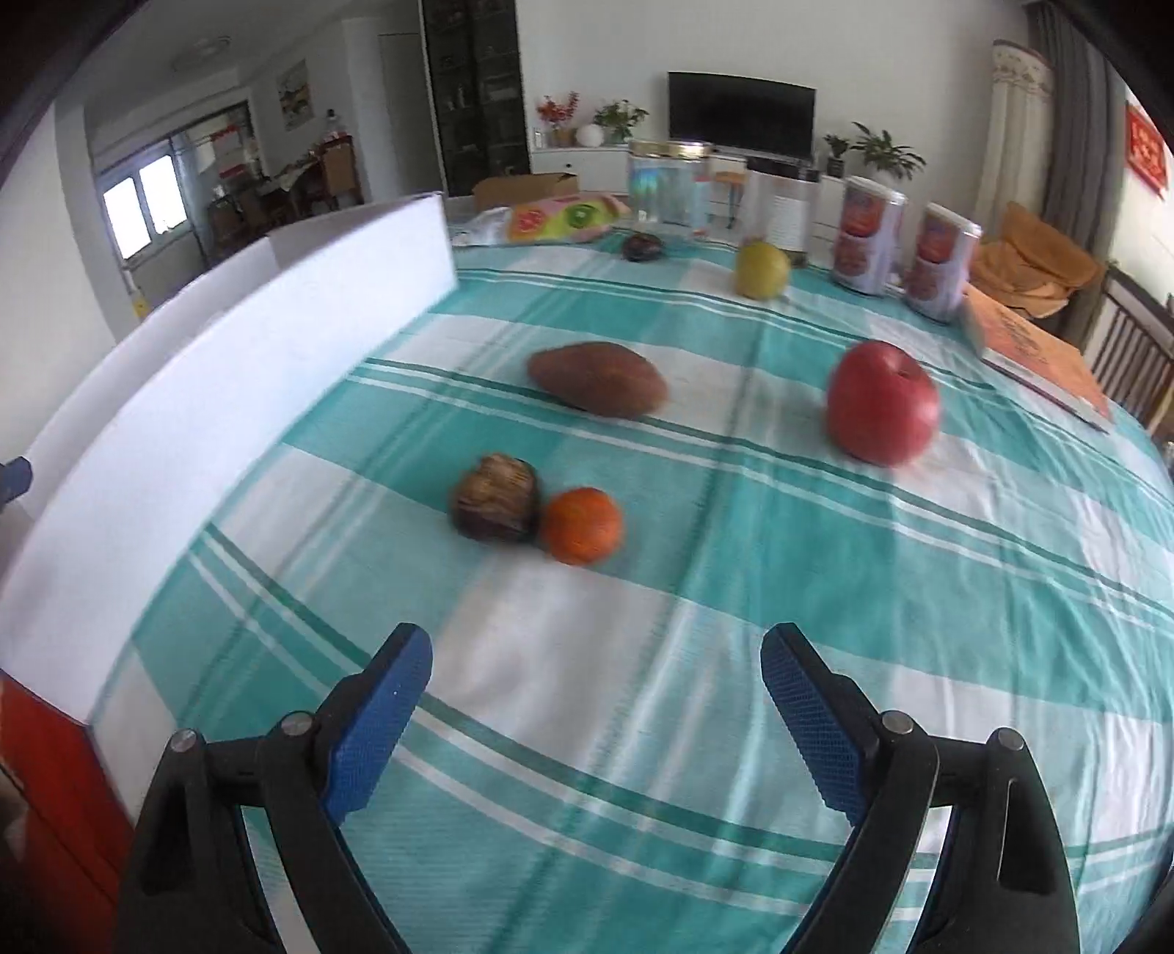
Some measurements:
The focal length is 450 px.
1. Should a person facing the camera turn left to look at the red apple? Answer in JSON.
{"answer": "yes"}
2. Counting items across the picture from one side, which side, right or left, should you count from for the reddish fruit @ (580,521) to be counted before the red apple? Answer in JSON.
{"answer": "left"}
